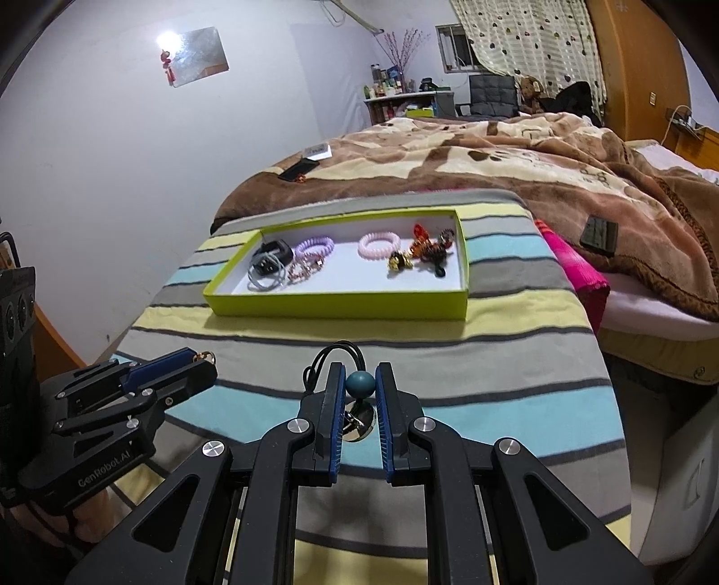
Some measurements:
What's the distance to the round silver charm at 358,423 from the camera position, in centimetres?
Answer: 11.3 cm
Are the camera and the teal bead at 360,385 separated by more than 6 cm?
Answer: Yes
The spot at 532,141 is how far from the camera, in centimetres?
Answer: 75.4 cm
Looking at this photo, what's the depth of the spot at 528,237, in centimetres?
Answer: 28.2 cm
